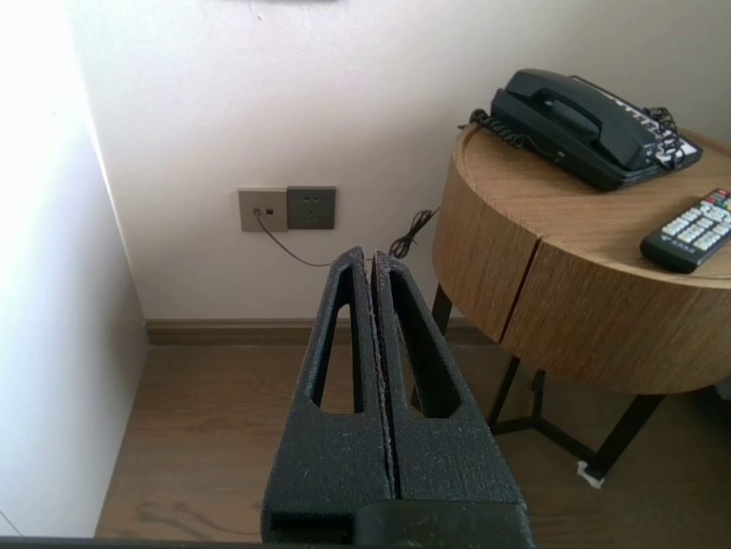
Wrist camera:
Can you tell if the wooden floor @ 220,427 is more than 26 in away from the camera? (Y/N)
Y
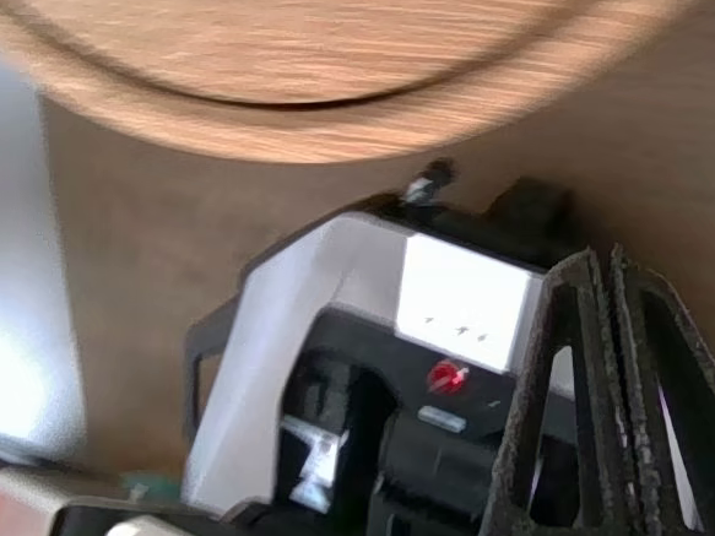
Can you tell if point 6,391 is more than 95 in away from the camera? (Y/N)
N
